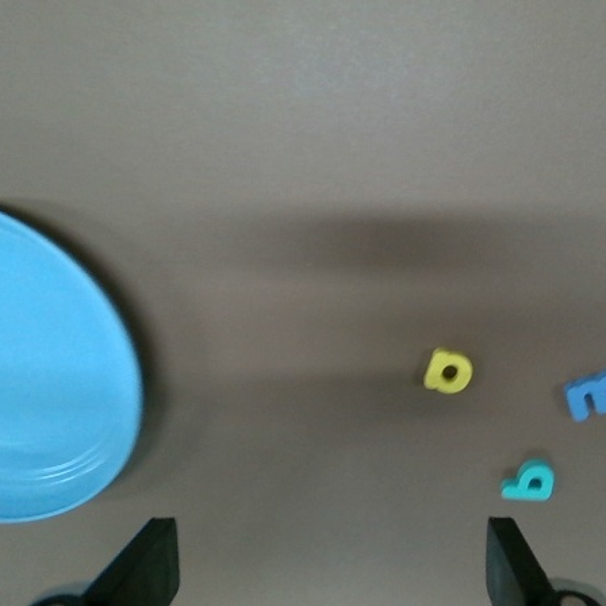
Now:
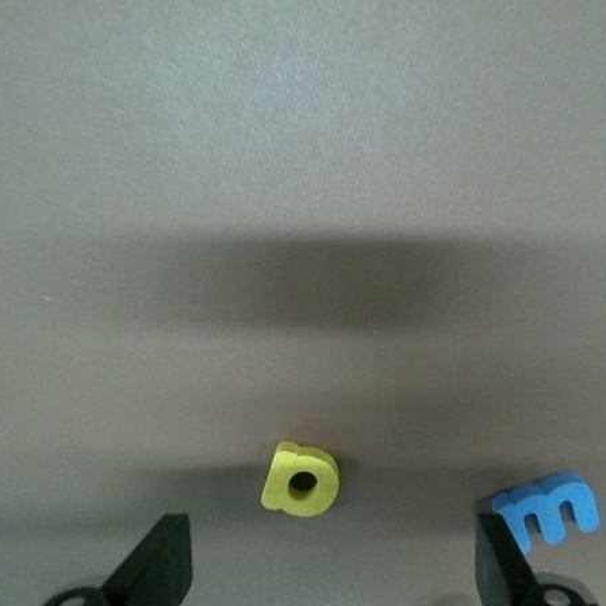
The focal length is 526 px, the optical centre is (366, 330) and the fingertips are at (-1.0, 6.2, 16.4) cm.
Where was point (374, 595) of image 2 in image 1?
[488, 447]
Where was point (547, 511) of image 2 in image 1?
[598, 392]
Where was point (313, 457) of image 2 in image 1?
[456, 356]
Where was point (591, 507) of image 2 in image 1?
out of view
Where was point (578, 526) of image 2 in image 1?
out of view
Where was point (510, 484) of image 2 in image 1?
[577, 374]
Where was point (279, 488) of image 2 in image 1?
[435, 376]
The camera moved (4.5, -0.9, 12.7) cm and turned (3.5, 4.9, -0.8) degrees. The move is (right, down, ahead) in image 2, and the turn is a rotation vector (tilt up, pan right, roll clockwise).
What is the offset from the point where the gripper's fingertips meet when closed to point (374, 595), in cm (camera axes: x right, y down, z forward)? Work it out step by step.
Match in image 1: (488, 447)
Lens distortion: small
Without the rotation = (488, 447) rotated by (-3.5, -4.9, 0.8) degrees = (441, 480)
Disparity in y = 480 - 595 = -115 px
Pixels from centre = 480 - 330 = 150 px
Depth = (focal length · move down - pixels from centre · move ahead) / disparity = (526 · (-0.9) - 150 · 12.7) / (-115) = (-473.4 - 1905) / (-115) = -2378.4 / (-115) = 20.7 cm
Right of the camera = (x - centre x) · depth / focal length = (374 - 366) · 20.7 / 526 = 0.3 cm
Down from the camera = (y - centre y) · depth / focal length = (595 - 330) · 20.7 / 526 = 10.4 cm
Offset = (right, down, depth) - fingertips = (0.3, 10.4, 20.7) - (-1.0, 6.2, 16.4) = (1.3, 4.2, 4.3) cm
Is that point where the fingertips would close? no
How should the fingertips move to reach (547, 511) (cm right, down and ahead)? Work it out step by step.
Match in image 1: (598, 392)
Lens distortion: small
Without the rotation = (598, 392) rotated by (-3.5, -4.9, 0.8) degrees = (547, 425)
Disparity in y = 425 - 511 = -86 px
Pixels from centre = 425 - 330 = 95 px
Depth = (focal length · move down - pixels from centre · move ahead) / disparity = (526 · (-0.9) - 95 · 12.7) / (-86) = (-473.4 - 1206.5) / (-86) = -1679.9 / (-86) = 19.5 cm
Right of the camera = (x - centre x) · depth / focal length = (547 - 366) · 19.5 / 526 = 6.7 cm
Down from the camera = (y - centre y) · depth / focal length = (511 - 330) · 19.5 / 526 = 6.7 cm
Offset = (right, down, depth) - fingertips = (6.7, 6.7, 19.5) - (-1.0, 6.2, 16.4) = (7.7, 0.5, 3.1) cm
Is that point where the fingertips would close? no
